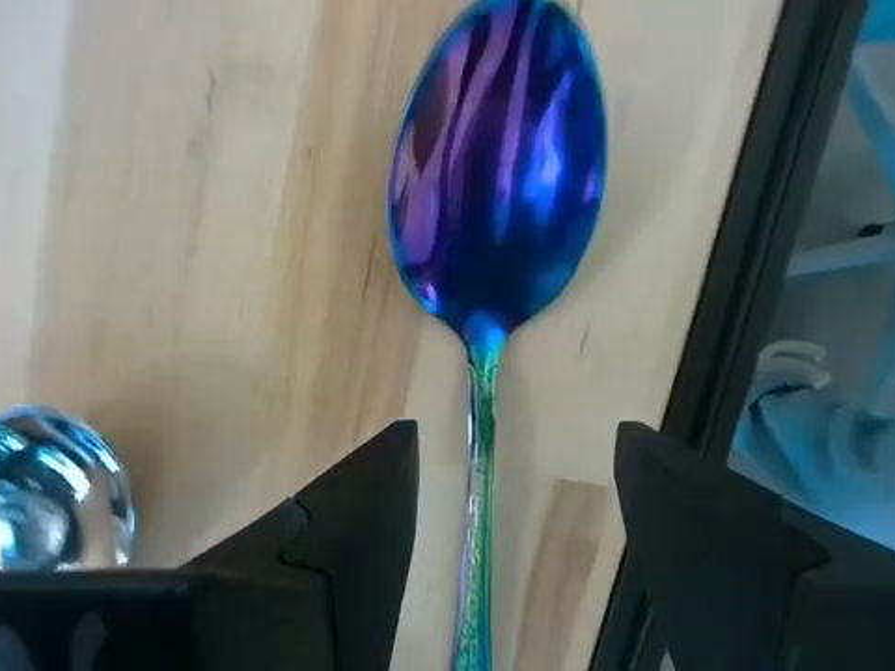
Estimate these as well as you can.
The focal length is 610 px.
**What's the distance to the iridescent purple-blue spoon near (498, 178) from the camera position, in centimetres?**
approximately 11.5 centimetres

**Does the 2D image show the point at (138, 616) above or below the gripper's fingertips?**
below

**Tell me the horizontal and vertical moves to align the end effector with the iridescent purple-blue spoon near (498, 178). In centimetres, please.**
left 0.4 centimetres, up 4.5 centimetres

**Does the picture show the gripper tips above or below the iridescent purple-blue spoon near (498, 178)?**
below

